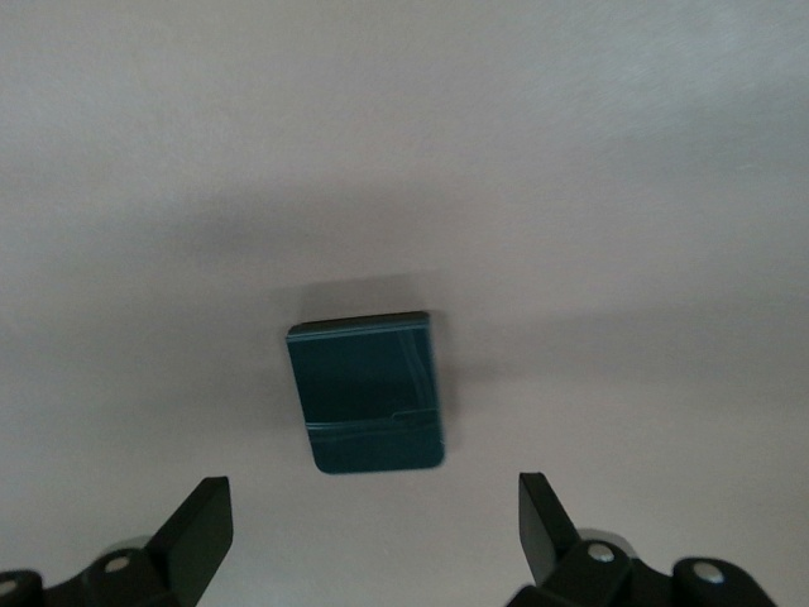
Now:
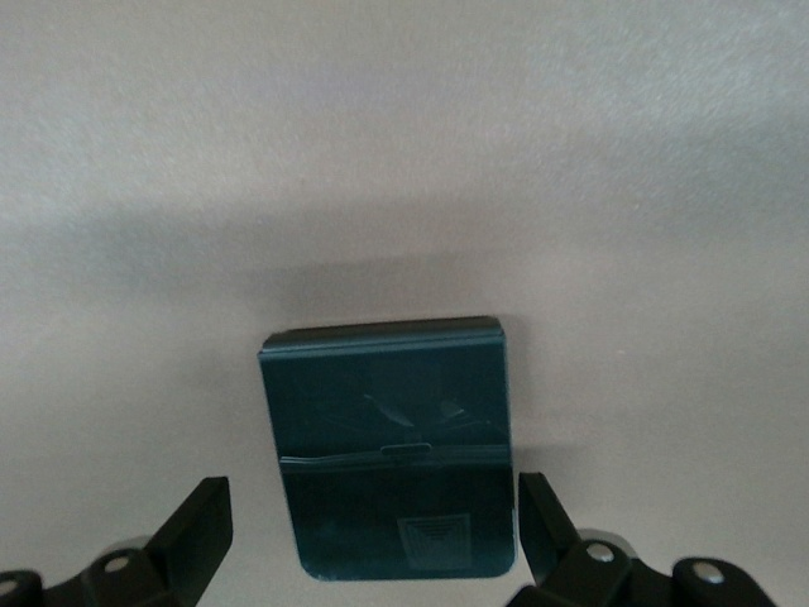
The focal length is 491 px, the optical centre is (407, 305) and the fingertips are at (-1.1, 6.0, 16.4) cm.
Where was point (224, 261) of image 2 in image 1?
[265, 272]
